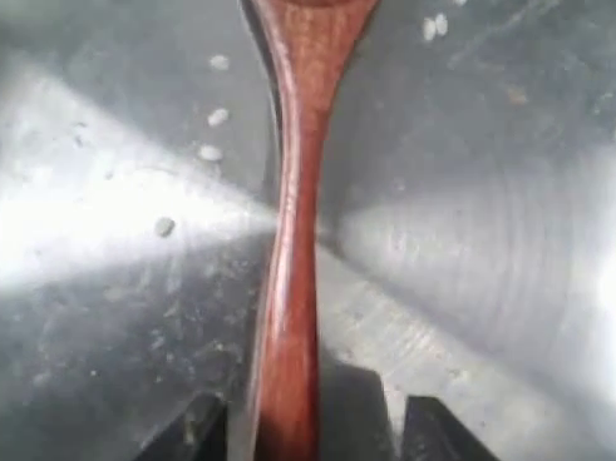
How deep is the reddish wooden spoon located at column 311, row 34 relative to the fingertips, in the gripper's pointing direction? Roughly is fine.
about 0.04 m
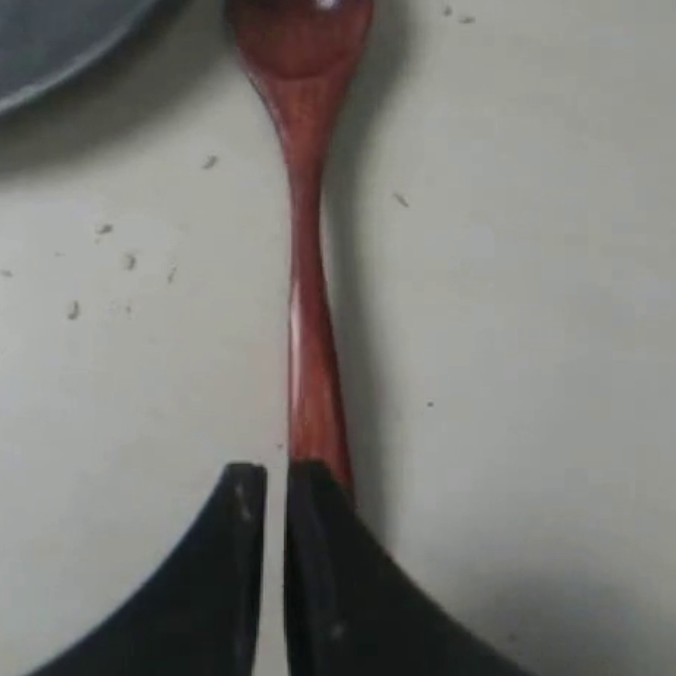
How deep is the reddish wooden spoon located at column 302, row 47 relative to the fingertips, in the gripper's pointing direction? Roughly is fine.
about 0.11 m
